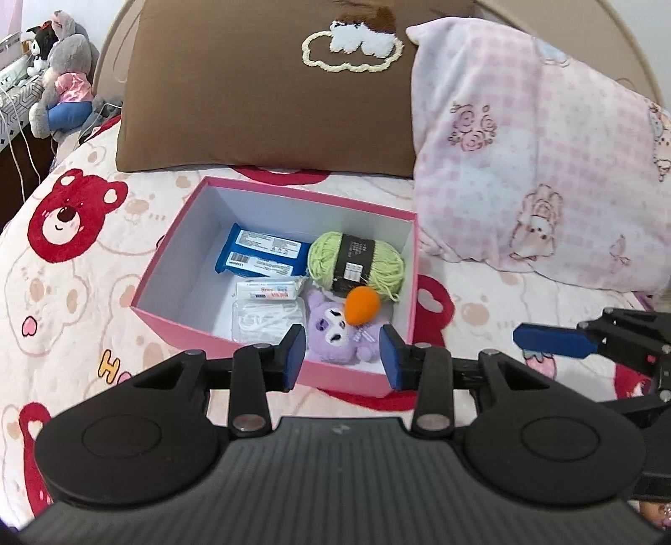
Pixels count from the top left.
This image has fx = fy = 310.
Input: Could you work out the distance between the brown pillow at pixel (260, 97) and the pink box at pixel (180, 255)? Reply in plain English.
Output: A string stretched from the brown pillow at pixel (260, 97) to the pink box at pixel (180, 255) would measure 27.7 cm.
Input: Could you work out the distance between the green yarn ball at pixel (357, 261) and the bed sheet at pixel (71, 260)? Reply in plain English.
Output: A string stretched from the green yarn ball at pixel (357, 261) to the bed sheet at pixel (71, 260) would measure 46.6 cm.
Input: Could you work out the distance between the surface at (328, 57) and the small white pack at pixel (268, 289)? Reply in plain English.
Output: A string stretched from the surface at (328, 57) to the small white pack at pixel (268, 289) would measure 35.0 cm.
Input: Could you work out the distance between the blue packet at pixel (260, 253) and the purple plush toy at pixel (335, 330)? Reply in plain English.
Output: A string stretched from the blue packet at pixel (260, 253) to the purple plush toy at pixel (335, 330) would measure 15.4 cm.
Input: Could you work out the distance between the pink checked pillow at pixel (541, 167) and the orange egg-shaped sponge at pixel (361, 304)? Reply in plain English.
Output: A string stretched from the pink checked pillow at pixel (541, 167) to the orange egg-shaped sponge at pixel (361, 304) would measure 34.7 cm.
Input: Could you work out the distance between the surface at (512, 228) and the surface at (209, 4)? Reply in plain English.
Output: A string stretched from the surface at (512, 228) to the surface at (209, 4) would measure 65.1 cm.
